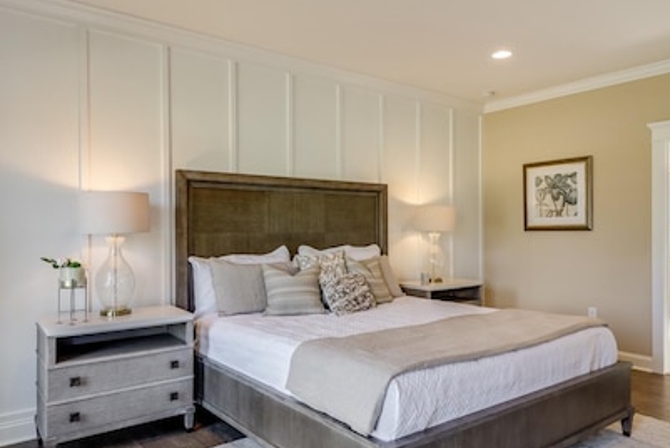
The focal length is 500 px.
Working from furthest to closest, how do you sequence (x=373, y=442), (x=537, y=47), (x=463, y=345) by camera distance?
(x=537, y=47) > (x=463, y=345) > (x=373, y=442)

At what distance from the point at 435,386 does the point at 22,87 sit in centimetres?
299

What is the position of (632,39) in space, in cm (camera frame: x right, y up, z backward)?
(230, 142, -387)

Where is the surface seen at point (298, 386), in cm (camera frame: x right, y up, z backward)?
(-18, -79, -242)

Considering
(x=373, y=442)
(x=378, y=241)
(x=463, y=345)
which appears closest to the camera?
(x=373, y=442)

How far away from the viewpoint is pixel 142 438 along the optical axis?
3.12 meters

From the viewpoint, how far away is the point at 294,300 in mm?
3476

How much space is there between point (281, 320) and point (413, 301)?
4.20ft

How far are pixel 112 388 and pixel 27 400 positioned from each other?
0.67 meters

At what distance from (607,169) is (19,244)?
5020 mm

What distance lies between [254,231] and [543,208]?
10.5 feet

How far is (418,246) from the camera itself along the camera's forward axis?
5.31m

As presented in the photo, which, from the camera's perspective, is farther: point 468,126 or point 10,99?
point 468,126

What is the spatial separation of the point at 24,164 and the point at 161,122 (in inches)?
36.8

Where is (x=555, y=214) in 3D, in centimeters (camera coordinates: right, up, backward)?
(234, 10, -531)

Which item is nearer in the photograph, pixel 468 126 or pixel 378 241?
pixel 378 241

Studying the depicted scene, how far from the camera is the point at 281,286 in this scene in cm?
352

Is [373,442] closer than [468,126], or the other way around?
[373,442]

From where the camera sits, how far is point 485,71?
15.3 feet

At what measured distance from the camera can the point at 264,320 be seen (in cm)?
326

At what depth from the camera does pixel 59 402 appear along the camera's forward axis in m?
2.74

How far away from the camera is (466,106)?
19.0 feet

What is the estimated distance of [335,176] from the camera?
467 cm
